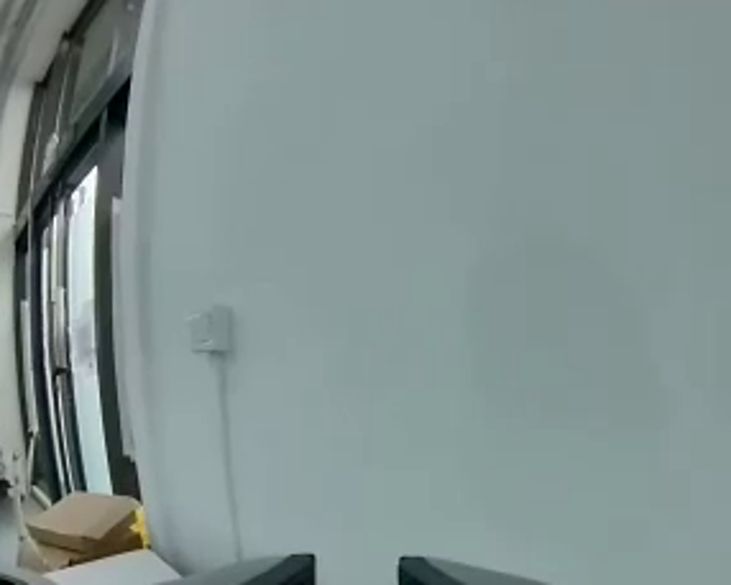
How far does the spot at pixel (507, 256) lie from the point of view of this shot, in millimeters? 433 millimeters
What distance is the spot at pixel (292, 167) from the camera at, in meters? 0.632 meters
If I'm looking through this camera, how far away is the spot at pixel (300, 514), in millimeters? 561 millimeters
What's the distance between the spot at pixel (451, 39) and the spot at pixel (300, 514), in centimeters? 74.8 centimeters
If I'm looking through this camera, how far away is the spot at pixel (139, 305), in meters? 0.866 meters
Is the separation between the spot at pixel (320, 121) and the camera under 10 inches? No
